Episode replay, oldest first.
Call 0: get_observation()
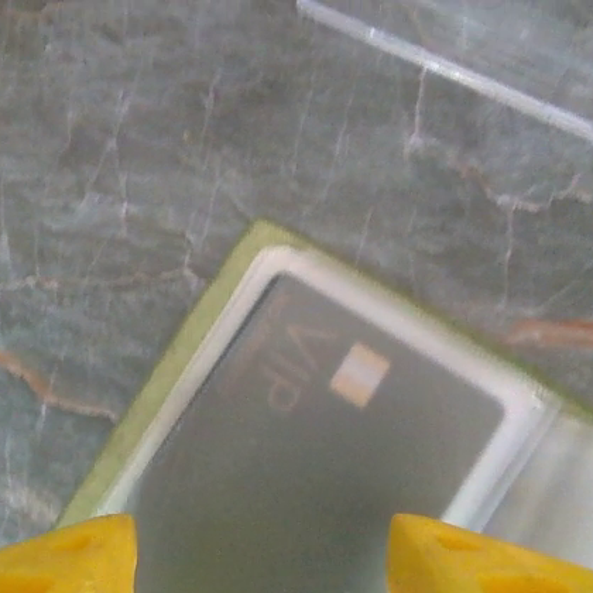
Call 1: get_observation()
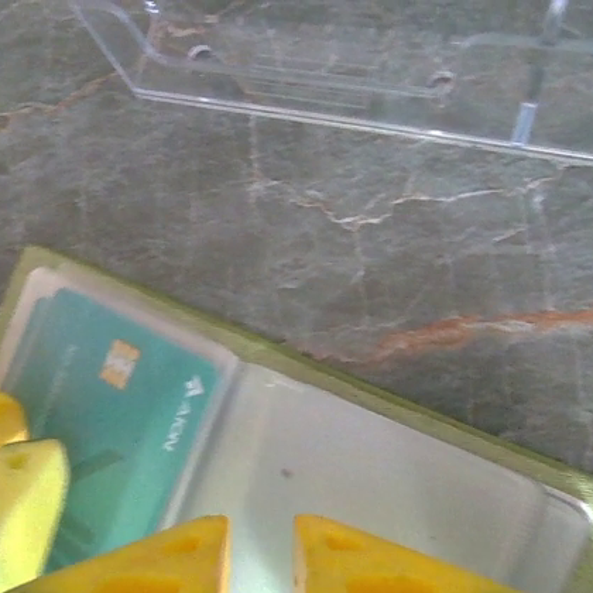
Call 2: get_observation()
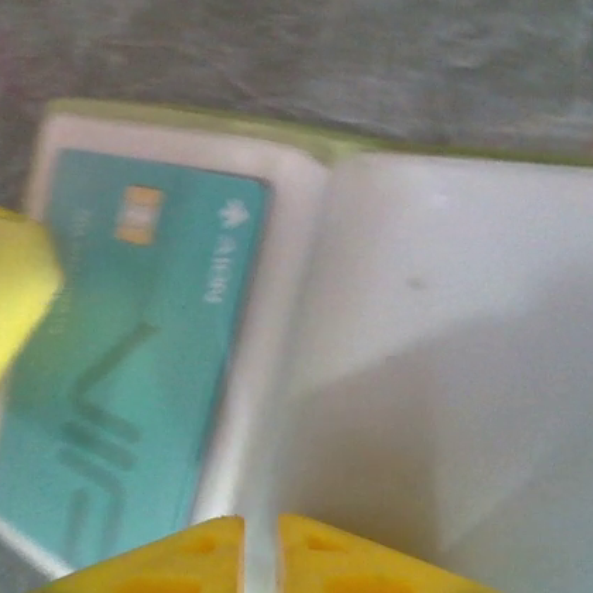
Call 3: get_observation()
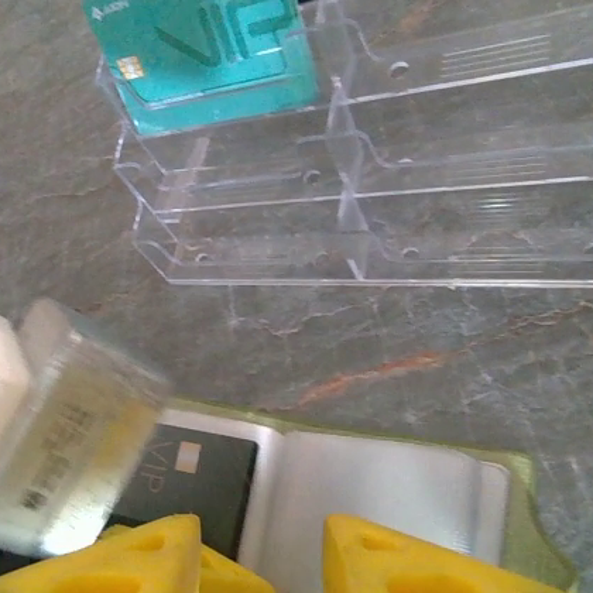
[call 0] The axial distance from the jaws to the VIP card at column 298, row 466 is 2.2 centimetres.
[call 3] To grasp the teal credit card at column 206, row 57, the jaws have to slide left.
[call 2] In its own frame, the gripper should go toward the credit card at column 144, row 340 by 2.3 centimetres left and 2.4 centimetres up.
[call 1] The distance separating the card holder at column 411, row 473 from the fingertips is 3.6 centimetres.
